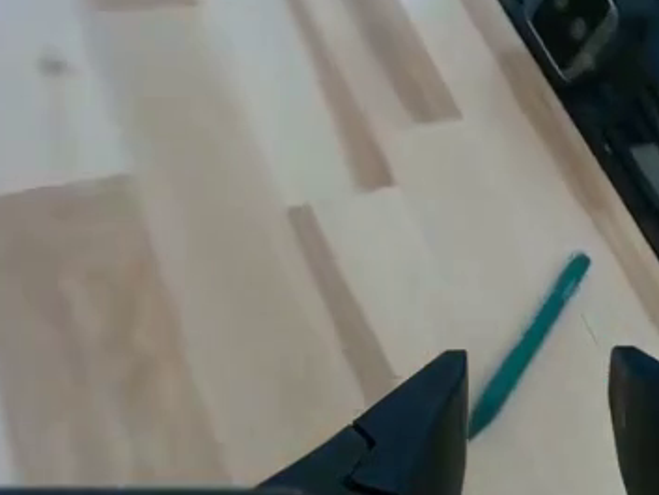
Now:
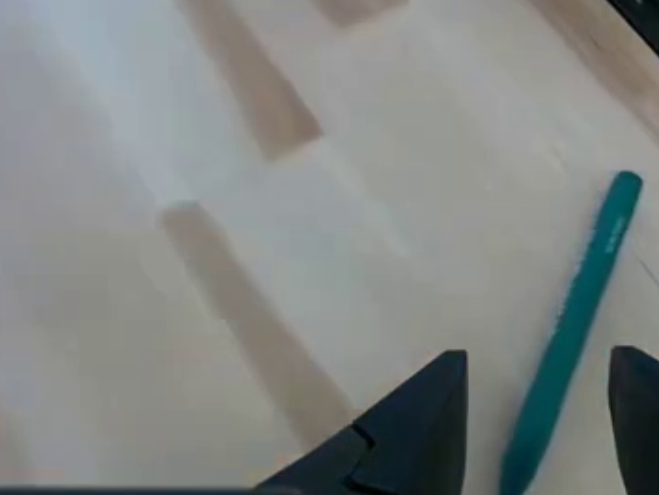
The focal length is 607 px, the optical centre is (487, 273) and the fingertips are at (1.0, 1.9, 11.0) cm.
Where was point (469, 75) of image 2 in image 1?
[492, 171]
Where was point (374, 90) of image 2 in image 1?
[432, 166]
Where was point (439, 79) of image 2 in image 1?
[473, 169]
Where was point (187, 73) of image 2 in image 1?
[316, 126]
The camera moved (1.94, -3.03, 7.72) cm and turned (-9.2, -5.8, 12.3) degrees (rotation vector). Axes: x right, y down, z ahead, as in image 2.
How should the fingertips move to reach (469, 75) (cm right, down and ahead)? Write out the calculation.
In image 1: (492, 171)
Lens distortion: small
Without the rotation = (492, 171) rotated by (9.2, 5.8, -12.3) degrees = (521, 62)
Parallax in x = 521 - 469 = 52 px
Pixels from centre = 521 - 487 = 34 px
Depth = (focal length * move right - pixels from centre * move ahead) / parallax = (607 * 1.94 - 34 * 7.72) / 52 = (1177.58 - 262.48) / 52 = 915.1 / 52 = 17.6 cm
Right of the camera = (x - centre x) * depth / focal length = (469 - 487) * 17.6 / 607 = -0.5 cm
Down from the camera = (y - centre y) * depth / focal length = (75 - 273) * 17.6 / 607 = -5.7 cm
From the fingertips = (right, down, depth) - fingertips = (-0.5, -5.7, 17.6) - (1.0, 1.9, 11.0) = (-1.5, -7.6, 6.6) cm
If I closed now, would that point be between the fingertips? no
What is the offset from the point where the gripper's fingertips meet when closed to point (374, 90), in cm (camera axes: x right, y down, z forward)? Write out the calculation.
In image 1: (432, 166)
Lens distortion: small
Without the rotation = (432, 166) rotated by (9.2, 5.8, -12.3) degrees = (459, 72)
Parallax in x = 459 - 374 = 85 px
Pixels from centre = 459 - 487 = -28 px
Depth = (focal length * move right - pixels from centre * move ahead) / parallax = (607 * 1.94 - (-28) * 7.72) / 85 = (1177.58 - (-216.16)) / 85 = 1393.74 / 85 = 16.4 cm
Right of the camera = (x - centre x) * depth / focal length = (374 - 487) * 16.4 / 607 = -3.1 cm
Down from the camera = (y - centre y) * depth / focal length = (90 - 273) * 16.4 / 607 = -4.9 cm
From the fingertips = (right, down, depth) - fingertips = (-3.1, -4.9, 16.4) - (1.0, 1.9, 11.0) = (-4.1, -6.8, 5.4) cm
If I closed now, would that point be between the fingertips? no
